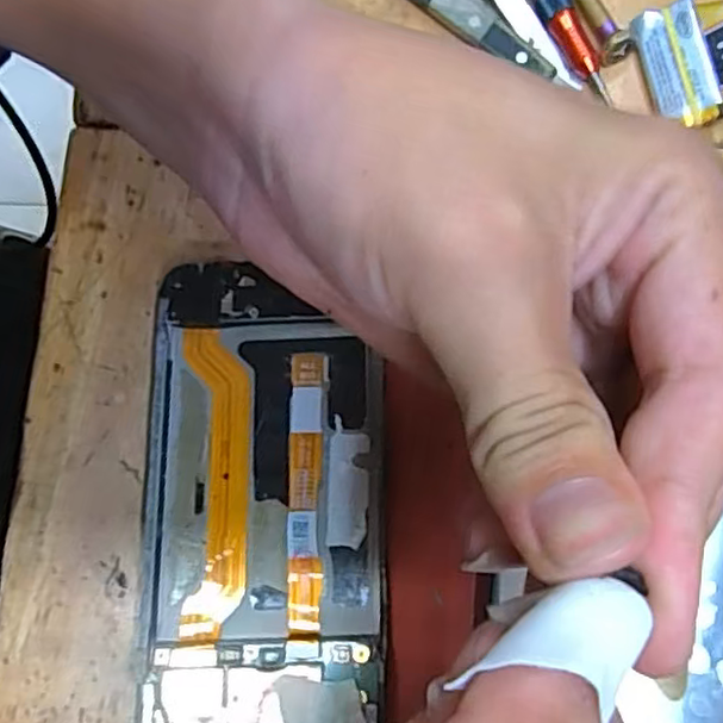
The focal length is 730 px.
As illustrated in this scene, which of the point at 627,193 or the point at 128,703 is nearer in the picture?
the point at 627,193

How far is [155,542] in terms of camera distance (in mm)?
237

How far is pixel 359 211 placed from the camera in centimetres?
11.8

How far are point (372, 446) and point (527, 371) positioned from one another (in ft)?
0.409

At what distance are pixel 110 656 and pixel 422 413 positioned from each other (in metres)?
0.123

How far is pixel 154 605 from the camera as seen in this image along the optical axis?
0.234 metres

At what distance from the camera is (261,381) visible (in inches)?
9.60

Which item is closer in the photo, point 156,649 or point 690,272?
point 690,272

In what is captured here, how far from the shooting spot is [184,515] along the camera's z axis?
239 mm

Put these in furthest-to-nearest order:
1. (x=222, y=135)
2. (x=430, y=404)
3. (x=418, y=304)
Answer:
(x=430, y=404) > (x=222, y=135) > (x=418, y=304)

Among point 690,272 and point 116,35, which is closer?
point 690,272

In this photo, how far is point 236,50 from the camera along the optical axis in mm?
144

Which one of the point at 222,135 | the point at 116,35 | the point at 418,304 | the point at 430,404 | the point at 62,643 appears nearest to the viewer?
the point at 418,304

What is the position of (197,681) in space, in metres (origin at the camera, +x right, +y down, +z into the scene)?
(-0.046, 0.094, 0.227)

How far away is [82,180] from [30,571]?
0.439ft

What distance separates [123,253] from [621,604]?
8.71 inches

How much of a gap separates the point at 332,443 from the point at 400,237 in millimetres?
131

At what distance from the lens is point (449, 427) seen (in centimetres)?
22.4

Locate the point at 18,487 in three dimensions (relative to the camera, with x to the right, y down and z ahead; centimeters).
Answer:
(-10.9, 4.1, 26.0)

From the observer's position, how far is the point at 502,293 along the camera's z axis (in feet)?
0.356

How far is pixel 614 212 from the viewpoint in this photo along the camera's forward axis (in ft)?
0.405

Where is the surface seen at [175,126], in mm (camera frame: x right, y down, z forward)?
(-42, -55, 179)

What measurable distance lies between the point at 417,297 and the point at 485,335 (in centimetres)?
1.3
